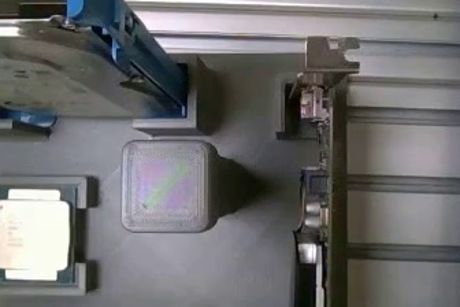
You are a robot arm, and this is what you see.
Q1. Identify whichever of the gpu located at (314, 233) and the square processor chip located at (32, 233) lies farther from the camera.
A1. The square processor chip is the more distant one.

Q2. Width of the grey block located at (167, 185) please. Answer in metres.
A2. Around 0.03 m, I'd say.

